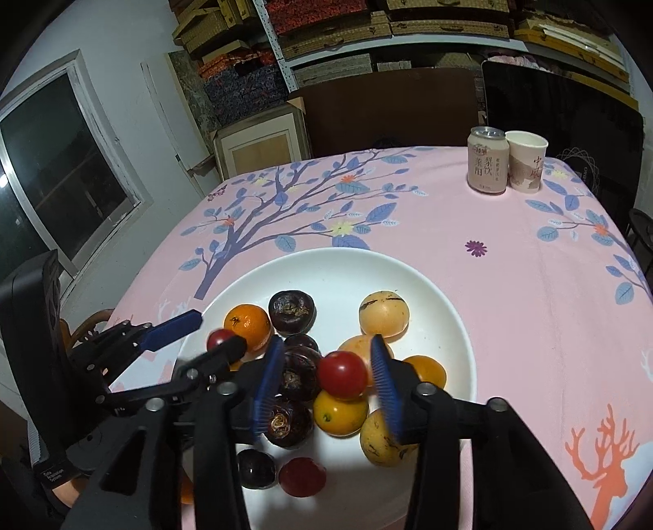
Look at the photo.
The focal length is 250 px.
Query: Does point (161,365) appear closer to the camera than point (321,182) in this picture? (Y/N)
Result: Y
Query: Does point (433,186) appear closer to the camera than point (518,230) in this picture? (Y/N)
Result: N
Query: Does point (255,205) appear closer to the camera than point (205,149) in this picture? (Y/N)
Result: Y
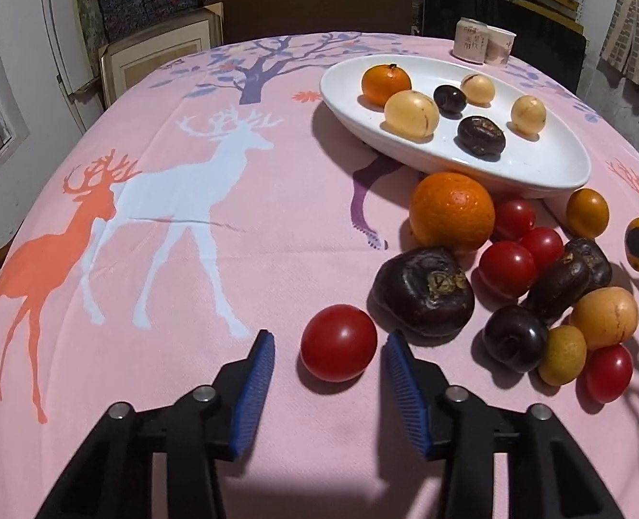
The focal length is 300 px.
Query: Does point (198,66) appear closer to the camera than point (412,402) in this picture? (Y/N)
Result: N
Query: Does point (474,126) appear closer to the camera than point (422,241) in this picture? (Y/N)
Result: N
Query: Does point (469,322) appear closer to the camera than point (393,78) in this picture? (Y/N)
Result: Y
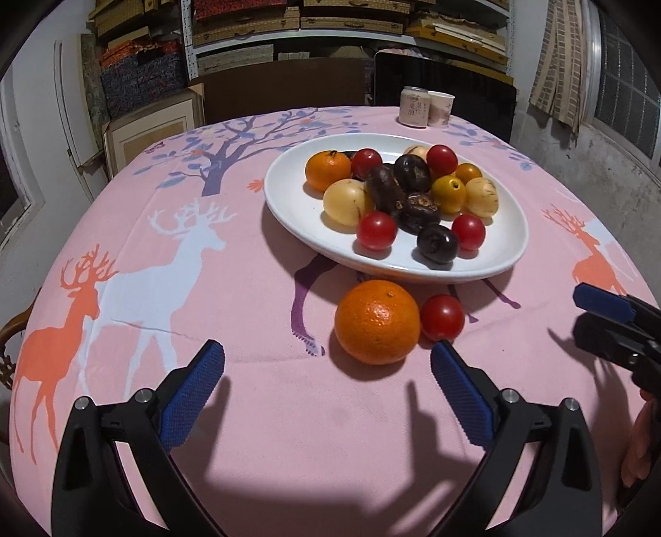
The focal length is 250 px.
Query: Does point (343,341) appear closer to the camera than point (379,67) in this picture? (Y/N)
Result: Y
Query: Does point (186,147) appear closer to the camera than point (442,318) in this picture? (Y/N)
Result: N
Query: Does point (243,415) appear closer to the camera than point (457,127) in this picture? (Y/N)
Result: Y
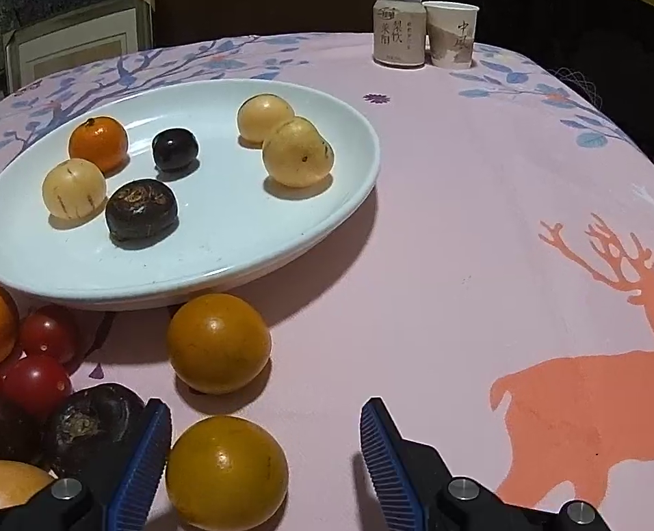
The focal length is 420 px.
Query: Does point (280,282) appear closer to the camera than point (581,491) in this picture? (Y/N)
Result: N
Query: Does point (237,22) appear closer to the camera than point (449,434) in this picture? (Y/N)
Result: N
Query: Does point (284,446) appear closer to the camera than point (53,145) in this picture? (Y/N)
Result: Y
